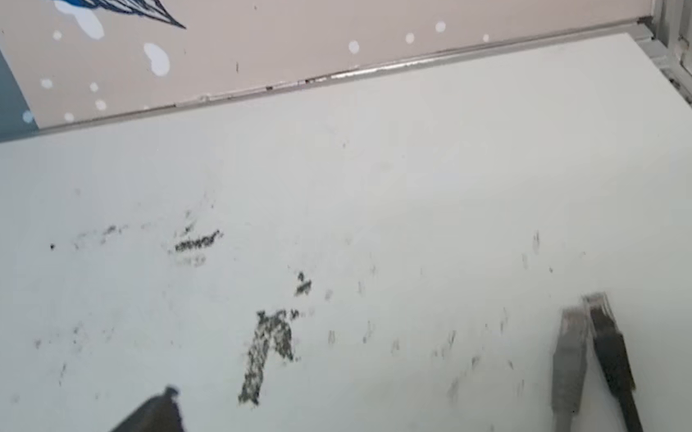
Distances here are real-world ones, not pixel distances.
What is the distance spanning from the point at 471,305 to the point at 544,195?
8.4 cm

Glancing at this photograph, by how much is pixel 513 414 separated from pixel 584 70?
257 millimetres

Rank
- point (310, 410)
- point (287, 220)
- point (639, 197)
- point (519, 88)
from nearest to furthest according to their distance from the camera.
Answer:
point (310, 410), point (639, 197), point (287, 220), point (519, 88)

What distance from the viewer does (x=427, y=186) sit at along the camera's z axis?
0.351 m

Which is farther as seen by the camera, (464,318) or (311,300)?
(311,300)

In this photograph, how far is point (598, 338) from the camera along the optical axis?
25.1 centimetres

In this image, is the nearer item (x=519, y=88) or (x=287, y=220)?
(x=287, y=220)

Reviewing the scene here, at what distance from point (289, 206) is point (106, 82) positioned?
0.783ft

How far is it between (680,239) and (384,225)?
0.167 meters

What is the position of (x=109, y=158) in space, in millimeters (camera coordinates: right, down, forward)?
(-166, -43, 444)

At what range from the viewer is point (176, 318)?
33.0cm

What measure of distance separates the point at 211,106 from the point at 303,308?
0.218 meters

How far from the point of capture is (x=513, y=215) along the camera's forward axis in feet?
1.048

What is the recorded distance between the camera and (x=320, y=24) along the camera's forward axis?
46.8 cm

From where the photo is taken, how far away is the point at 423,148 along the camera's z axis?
37.5 cm

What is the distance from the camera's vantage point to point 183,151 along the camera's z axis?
1.416 feet

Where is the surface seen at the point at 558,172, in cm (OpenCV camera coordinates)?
(13.4, -2.5, 33.2)

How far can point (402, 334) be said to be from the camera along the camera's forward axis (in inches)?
11.31

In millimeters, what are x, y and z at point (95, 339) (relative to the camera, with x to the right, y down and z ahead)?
(-124, 55, 334)

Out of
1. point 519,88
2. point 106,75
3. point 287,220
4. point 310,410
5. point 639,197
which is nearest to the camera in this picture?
point 310,410

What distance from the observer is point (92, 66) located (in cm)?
49.8

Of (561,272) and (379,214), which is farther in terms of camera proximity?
(379,214)

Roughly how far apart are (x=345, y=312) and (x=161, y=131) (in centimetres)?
23.2
